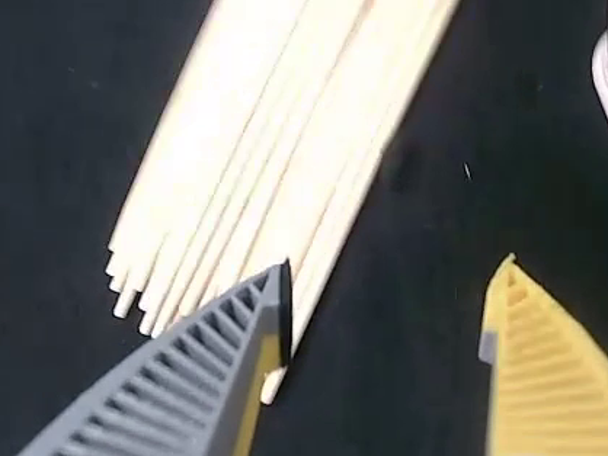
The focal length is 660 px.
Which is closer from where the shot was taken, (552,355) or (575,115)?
(552,355)

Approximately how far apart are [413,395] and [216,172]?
0.12 metres

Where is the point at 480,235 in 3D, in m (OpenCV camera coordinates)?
(0.062, 0.003, 0.230)

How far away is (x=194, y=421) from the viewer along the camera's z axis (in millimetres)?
93

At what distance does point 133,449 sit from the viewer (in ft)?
0.29

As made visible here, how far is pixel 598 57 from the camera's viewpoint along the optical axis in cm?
21.9

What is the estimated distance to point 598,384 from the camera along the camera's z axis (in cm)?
9.7

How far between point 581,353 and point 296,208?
0.526 feet

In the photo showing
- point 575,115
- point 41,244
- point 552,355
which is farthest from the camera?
point 41,244

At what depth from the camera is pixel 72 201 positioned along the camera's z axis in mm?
301

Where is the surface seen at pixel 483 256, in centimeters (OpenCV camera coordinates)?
(6.2, 1.0, 22.9)

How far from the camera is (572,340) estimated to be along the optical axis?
4.26 inches

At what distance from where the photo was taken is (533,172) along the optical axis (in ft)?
0.74

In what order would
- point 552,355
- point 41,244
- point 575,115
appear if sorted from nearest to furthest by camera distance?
point 552,355, point 575,115, point 41,244

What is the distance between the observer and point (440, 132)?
0.24 metres

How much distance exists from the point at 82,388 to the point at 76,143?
0.357 feet

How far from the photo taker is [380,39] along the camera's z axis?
0.25 meters

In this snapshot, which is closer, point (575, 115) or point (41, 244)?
point (575, 115)

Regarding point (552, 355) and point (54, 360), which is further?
point (54, 360)

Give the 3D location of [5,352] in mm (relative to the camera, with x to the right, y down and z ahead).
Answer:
(-132, 54, 302)

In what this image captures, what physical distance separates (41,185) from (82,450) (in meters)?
0.25

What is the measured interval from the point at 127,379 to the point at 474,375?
153mm

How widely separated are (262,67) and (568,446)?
0.21m
